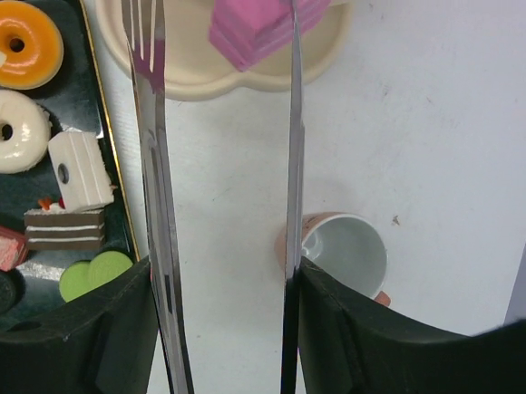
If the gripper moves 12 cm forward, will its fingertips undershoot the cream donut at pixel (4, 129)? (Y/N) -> Y
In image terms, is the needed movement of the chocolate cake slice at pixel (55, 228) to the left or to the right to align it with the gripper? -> right
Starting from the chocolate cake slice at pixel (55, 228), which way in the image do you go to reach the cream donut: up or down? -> up
